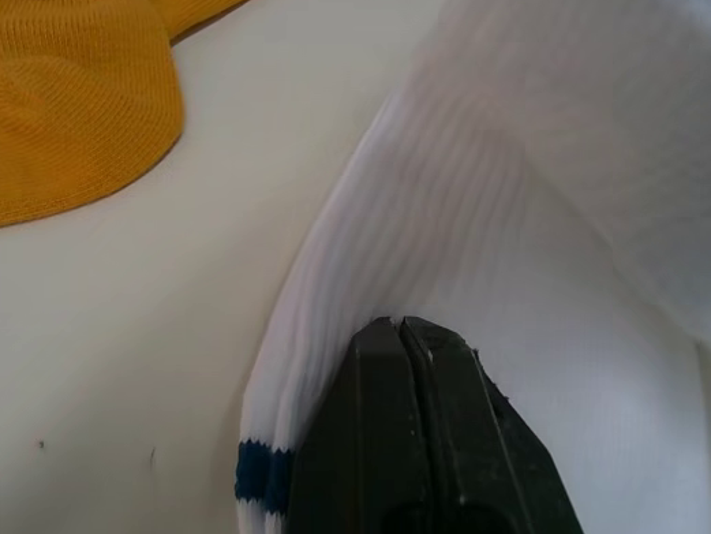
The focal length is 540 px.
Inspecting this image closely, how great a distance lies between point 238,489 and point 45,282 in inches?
2.06

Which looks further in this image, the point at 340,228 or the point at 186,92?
the point at 186,92

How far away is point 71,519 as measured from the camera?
78 millimetres

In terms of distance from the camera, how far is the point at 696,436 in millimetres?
108

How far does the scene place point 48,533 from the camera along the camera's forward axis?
0.252 ft

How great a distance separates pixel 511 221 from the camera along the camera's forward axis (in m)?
0.108

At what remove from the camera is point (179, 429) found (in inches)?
3.36

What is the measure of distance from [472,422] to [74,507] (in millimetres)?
61

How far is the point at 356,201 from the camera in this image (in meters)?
0.103

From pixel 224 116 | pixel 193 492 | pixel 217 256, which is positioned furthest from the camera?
pixel 224 116

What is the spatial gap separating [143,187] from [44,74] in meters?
0.028

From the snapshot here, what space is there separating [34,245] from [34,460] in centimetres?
4.1

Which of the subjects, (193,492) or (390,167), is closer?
(193,492)

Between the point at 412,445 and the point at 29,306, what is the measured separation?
0.241 feet

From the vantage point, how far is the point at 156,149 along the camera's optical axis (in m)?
0.113

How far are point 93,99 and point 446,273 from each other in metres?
0.078

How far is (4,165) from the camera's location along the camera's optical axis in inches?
4.00

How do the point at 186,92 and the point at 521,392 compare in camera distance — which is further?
the point at 186,92

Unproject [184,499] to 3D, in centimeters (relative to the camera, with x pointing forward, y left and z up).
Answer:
(8.0, 2.6, -3.5)

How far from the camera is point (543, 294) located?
10.6cm

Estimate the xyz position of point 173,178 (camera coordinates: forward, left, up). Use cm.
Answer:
(11.5, 3.9, 1.9)

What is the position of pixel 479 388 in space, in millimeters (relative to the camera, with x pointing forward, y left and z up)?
(69, -16, -16)

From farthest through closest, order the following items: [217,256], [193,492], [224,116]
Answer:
[224,116] → [217,256] → [193,492]
